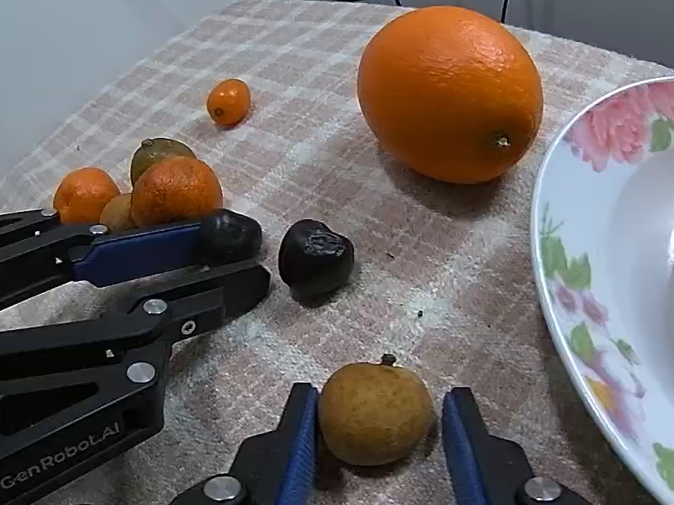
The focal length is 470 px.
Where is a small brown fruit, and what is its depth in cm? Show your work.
Pixel: (374, 410)
Opposite edges: (319, 425), (430, 399)
Size in the image = sqrt((430 - 319)**2 + (425 - 399)**2) = 114 px
Real size ~ 2.8 cm
Distance from the camera = focal length * real size / size in the image = 470 * 2.8 / 114 = 11.5 cm
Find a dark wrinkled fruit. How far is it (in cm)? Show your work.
Pixel: (315, 258)
Opposite edges: (282, 242), (345, 282)
Size in the image = sqrt((345 - 282)**2 + (282 - 242)**2) = 75 px
Real size ~ 2.5 cm
Distance from the camera = focal length * real size / size in the image = 470 * 2.5 / 75 = 15.7 cm
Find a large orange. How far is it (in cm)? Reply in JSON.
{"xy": [450, 89], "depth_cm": 13.7}
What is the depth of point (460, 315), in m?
0.14
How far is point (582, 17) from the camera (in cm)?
35.4
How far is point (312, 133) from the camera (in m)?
0.22
